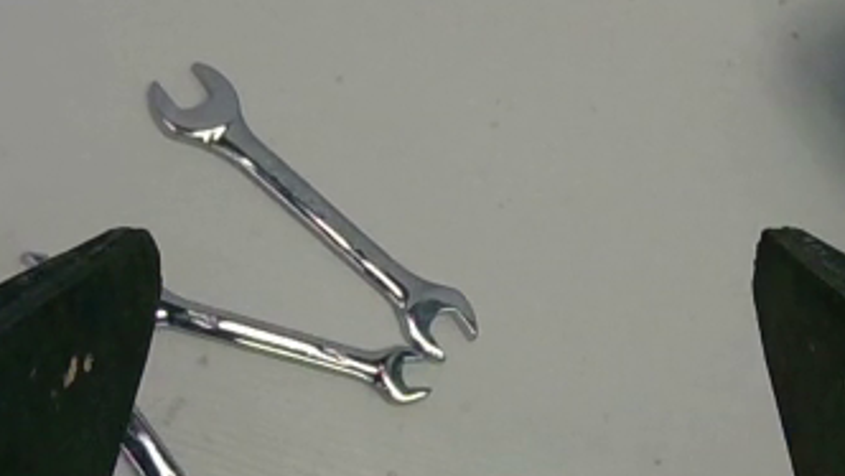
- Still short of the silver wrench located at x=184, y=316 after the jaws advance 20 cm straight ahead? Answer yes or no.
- no
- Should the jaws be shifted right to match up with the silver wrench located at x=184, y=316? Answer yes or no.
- no
